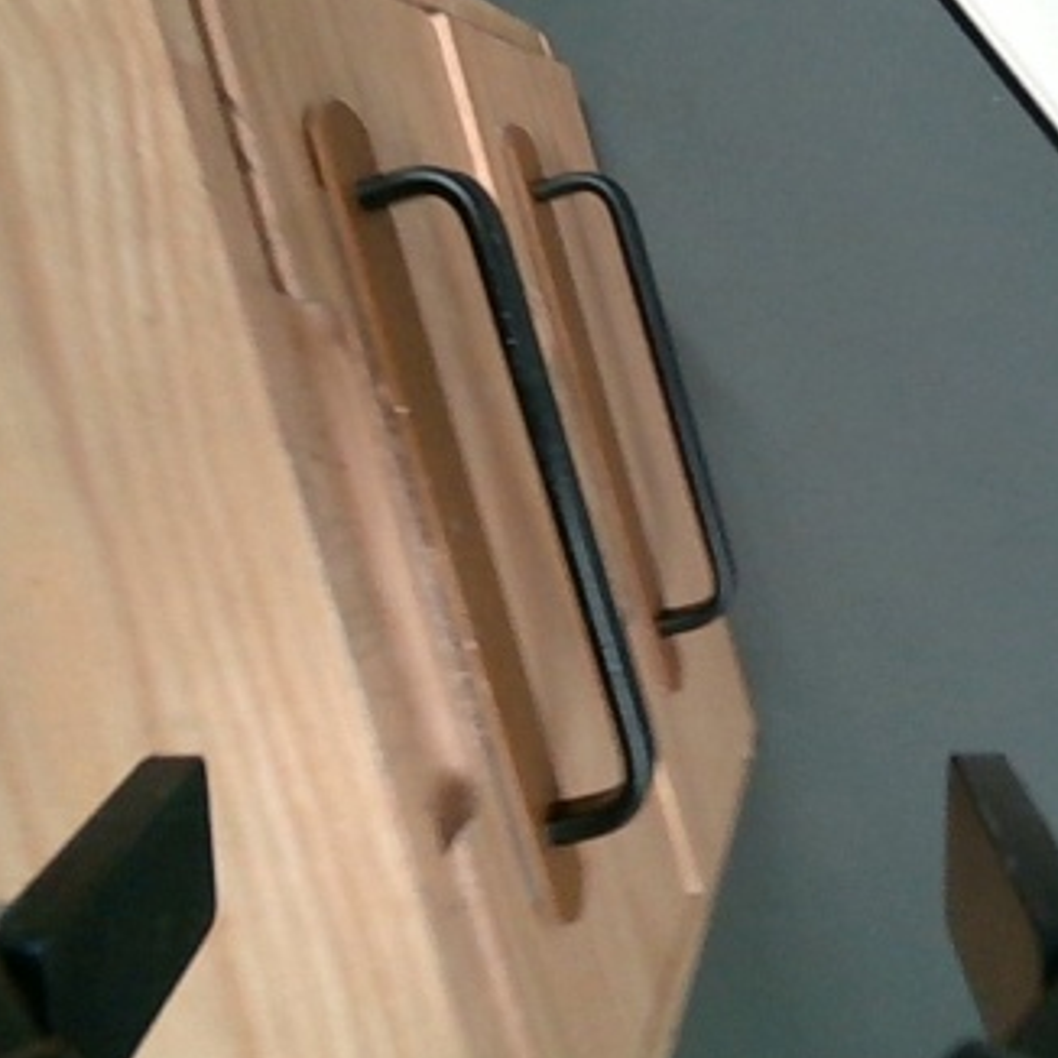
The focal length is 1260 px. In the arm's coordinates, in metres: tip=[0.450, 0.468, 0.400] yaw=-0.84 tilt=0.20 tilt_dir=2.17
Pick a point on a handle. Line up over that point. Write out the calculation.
Handle: at (576, 819)
Going straight down, the gripper lands at: (816, 373)
Error right in the image ≈ -0.038 m
Error up in the image ≈ -0.076 m
Image right, in the arm's axes = (cos(yaw), sin(yaw)) = (cos(-0.84), sin(-0.84)) = (0.667, -0.745)
Image up, in the arm's axes = (-sin(yaw), cos(yaw)) = (0.745, 0.667)
Move = error right * image right + error up * image up = -0.038 * (0.667, -0.745) + (-0.076) * (0.745, 0.667) = (-0.082, -0.022) m
Target = tip + move = (0.450, 0.468) + (-0.082, -0.022) = (0.368, 0.446) m
Distance to move = sqrt((-0.082)^2 + (-0.022)^2) = 0.085 m
Lined up to begin with (within 0.02 m)? 0.085 >= 0.02, so no
